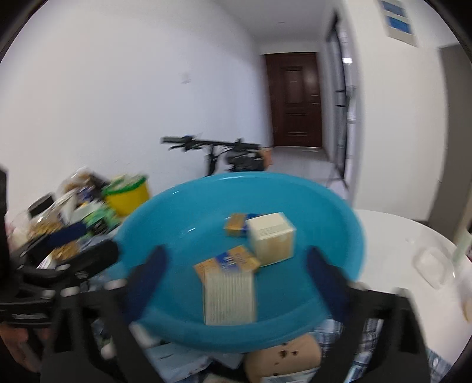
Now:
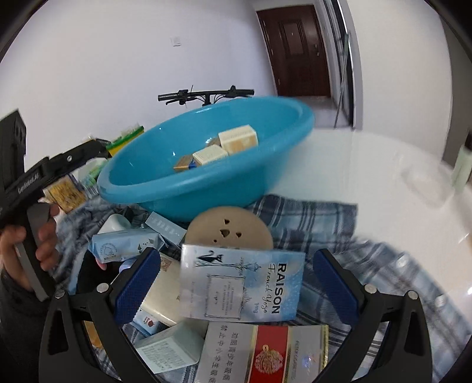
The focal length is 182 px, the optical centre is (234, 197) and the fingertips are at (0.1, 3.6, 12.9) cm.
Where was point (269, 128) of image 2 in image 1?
[303, 219]
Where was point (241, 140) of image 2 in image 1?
[279, 237]
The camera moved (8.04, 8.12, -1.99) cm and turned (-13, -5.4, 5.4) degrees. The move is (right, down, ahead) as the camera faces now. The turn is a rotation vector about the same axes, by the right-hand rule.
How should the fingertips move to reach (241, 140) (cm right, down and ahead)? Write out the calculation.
Match in image 1: (279, 237)
Lens distortion: small
With the camera's turn undone = (279, 237) rotated by (13, 5.4, -5.4) degrees = (298, 190)
Parallax in x = 298 - 241 = 57 px
Pixels from centre = 298 - 234 = 64 px
Depth = (focal length · move right - pixels from centre · move ahead) / parallax = (182 · 8.04 - 64 · (-1.99)) / 57 = (1463.28 - (-127.36)) / 57 = 1590.64 / 57 = 27.9 cm
Right of the camera ≈ 1.0 cm
Down from the camera ≈ -9.0 cm
Offset = (right, down, depth) - fingertips = (1.0, -9.0, 27.9) - (0.1, 3.6, 12.9) = (0.9, -12.6, 15.0) cm
Would closing now pinch that exact spot? no
